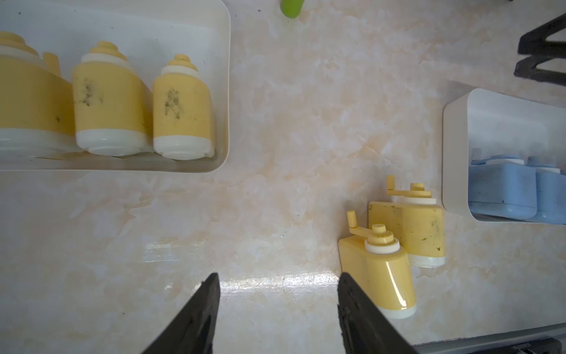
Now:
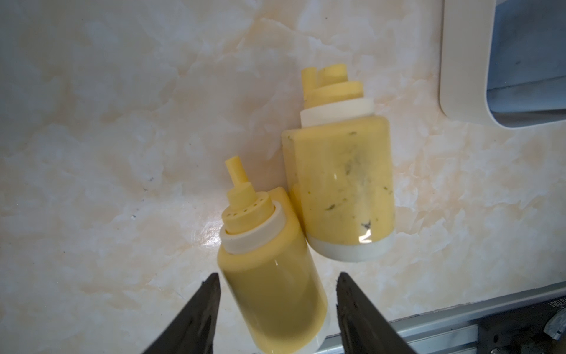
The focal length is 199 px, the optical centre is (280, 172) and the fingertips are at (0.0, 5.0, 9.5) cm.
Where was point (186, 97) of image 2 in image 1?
[326, 175]
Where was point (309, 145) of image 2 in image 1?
[413, 212]
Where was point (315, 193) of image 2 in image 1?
[416, 232]
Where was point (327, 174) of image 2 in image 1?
[423, 225]
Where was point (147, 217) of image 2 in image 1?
[290, 238]
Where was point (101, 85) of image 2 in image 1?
[288, 161]
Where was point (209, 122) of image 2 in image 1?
[334, 189]
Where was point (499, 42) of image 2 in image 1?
[470, 182]
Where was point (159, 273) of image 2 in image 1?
[285, 278]
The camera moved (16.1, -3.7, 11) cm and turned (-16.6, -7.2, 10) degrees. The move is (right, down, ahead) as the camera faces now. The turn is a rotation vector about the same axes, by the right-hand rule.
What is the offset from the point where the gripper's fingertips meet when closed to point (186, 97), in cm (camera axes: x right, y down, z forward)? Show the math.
Match in image 1: (326, 175)
Lens distortion: small
Corrected for the turn = (326, 175) rotated by (16.6, 7.2, -10) degrees = (351, 104)
Parallax in x = 351 − 186 = 165 px
Pixels from centre = 351 − 280 = 71 px
Depth = (focal length × move right − pixels from centre × move ahead) ÷ parallax = (199 × 16.1 − 71 × 11) ÷ 165 = (3203.9 − 781) ÷ 165 = 2422.9 ÷ 165 = 14.7 cm
Right of the camera ≈ -7.0 cm
Down from the camera ≈ -5.2 cm
Offset = (right, down, depth) − fingertips = (-7.0, -5.2, 14.7) − (0.0, 5.0, 9.5) = (-7.0, -10.2, 5.2) cm
Is that point where the fingertips would close? no
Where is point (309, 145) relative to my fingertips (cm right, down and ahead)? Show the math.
Match in image 1: (413, 212)
Lens distortion: small
Corrected for the turn = (413, 212) rotated by (16.6, 7.2, -10) degrees = (453, 127)
Parallax in x = 453 − 309 = 144 px
Pixels from centre = 453 − 280 = 173 px
Depth = (focal length × move right − pixels from centre × move ahead) ÷ parallax = (199 × 16.1 − 173 × 11) ÷ 144 = (3203.9 − 1903) ÷ 144 = 1300.9 ÷ 144 = 9.0 cm
Right of the camera = (x − centre x) × depth ÷ focal length = (309 − 280) × 9.0 ÷ 199 = 1.3 cm
Down from the camera = (y − centre y) × depth ÷ focal length = (145 − 172) × 9.0 ÷ 199 = -1.2 cm
Offset = (right, down, depth) − fingertips = (1.3, -1.2, 9.0) − (0.0, 5.0, 9.5) = (1.3, -6.2, -0.5) cm
Is that point where the fingertips would close? no
